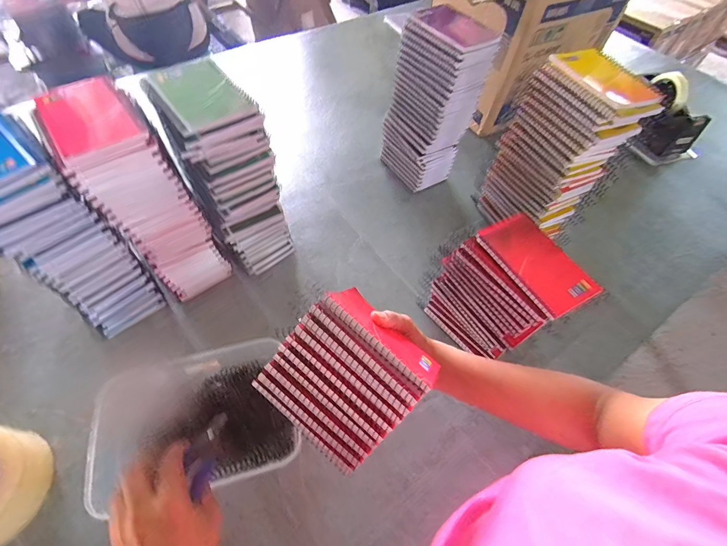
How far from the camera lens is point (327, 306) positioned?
1.066 feet

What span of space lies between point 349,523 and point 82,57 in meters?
2.49

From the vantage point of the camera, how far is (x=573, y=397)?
37.8 cm

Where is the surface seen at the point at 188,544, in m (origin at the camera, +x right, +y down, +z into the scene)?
(-0.136, 0.211, 0.268)

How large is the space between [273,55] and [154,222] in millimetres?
977

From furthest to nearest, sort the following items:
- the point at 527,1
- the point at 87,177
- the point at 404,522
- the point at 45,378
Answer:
1. the point at 527,1
2. the point at 45,378
3. the point at 404,522
4. the point at 87,177

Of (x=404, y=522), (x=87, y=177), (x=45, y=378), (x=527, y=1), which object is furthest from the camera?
(x=527, y=1)

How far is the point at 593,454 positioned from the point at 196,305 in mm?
547

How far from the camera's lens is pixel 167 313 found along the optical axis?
1.830ft

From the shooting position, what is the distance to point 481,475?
1.506ft

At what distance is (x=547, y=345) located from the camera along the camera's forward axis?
52.6cm

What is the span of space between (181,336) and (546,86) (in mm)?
656

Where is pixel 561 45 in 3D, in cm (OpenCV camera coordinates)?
(39.4, -45.4, 68.8)

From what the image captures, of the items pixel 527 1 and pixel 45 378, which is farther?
pixel 527 1

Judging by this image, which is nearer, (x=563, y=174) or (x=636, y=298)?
(x=563, y=174)

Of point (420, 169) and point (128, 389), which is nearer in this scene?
point (128, 389)

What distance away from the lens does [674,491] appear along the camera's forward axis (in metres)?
0.20

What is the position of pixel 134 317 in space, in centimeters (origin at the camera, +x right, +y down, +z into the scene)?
(-36.1, 6.9, 54.2)

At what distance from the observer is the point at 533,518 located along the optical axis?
0.25 metres

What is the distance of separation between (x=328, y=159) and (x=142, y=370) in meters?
0.56

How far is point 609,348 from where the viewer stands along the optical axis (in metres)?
0.56

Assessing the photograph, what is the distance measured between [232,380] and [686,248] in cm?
89.8

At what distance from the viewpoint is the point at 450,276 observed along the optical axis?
1.643ft
